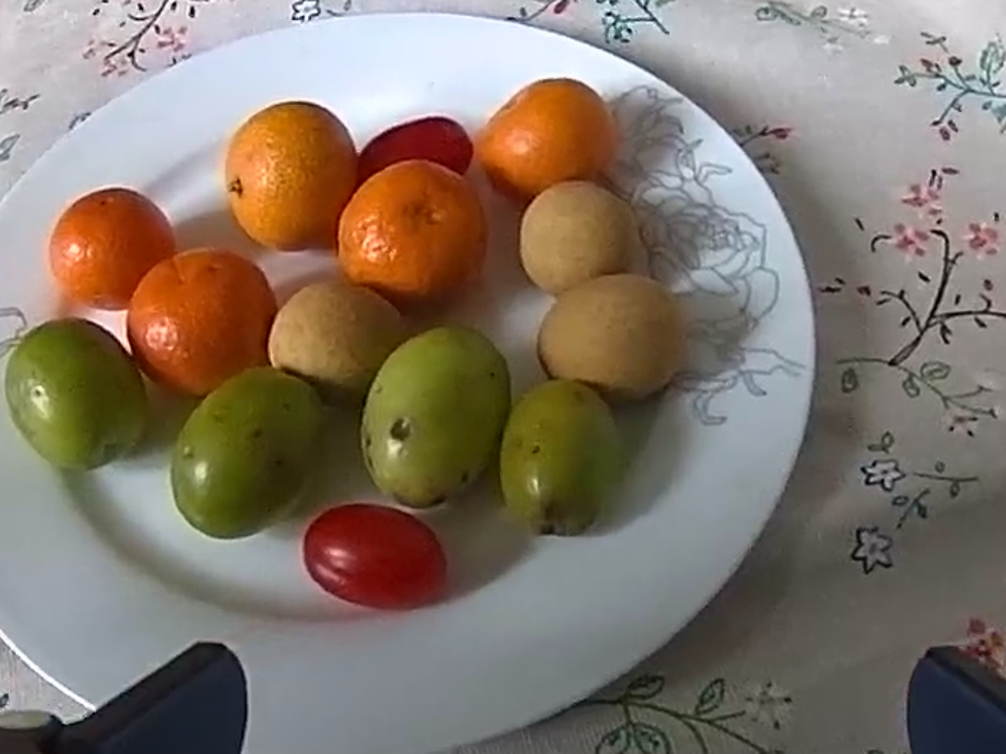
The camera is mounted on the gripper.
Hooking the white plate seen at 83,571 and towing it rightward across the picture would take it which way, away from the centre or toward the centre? toward the centre
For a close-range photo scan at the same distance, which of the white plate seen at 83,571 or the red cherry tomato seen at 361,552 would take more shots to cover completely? the white plate
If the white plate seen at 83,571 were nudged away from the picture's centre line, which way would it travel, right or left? left
